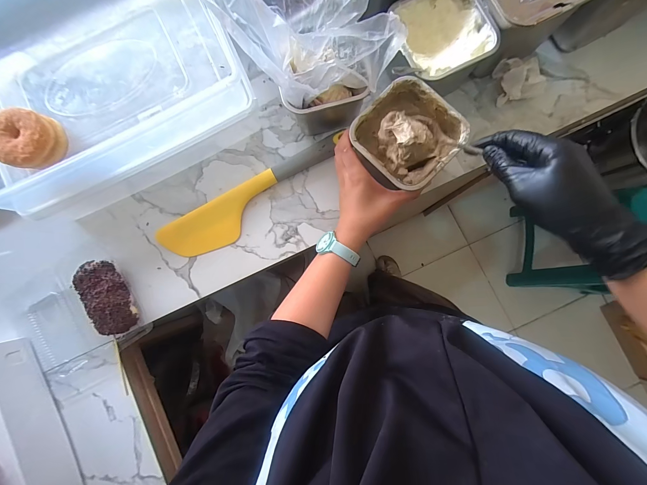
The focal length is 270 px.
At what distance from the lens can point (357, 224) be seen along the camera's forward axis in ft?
1.137

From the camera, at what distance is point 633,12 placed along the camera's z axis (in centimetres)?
38.0

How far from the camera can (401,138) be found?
0.291 meters

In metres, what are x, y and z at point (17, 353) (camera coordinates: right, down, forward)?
(-0.449, 0.163, 0.403)

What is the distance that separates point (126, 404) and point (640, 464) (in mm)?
540

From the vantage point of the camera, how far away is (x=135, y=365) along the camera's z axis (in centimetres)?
43.6

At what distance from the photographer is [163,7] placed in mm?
382

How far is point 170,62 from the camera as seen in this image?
37.9cm

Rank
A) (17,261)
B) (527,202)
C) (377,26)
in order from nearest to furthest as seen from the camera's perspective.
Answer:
(527,202) → (377,26) → (17,261)

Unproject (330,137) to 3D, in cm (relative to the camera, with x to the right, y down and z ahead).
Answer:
(1.0, -15.7, 41.1)

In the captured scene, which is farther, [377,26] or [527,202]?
[377,26]

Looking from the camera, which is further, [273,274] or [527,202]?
[273,274]

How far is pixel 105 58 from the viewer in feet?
1.249

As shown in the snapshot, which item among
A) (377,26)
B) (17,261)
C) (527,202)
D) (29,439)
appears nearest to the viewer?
(527,202)

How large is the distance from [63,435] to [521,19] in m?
0.829

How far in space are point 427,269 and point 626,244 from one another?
1.061 meters

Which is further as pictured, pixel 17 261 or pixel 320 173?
pixel 17 261

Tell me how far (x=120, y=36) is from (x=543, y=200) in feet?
1.826

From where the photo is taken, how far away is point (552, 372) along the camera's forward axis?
17.1 cm

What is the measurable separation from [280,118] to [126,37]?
0.765 feet

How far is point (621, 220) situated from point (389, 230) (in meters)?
1.006

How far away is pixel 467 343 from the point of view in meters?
0.175

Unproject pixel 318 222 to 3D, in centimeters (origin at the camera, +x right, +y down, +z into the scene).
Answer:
(-0.7, -3.2, 42.6)
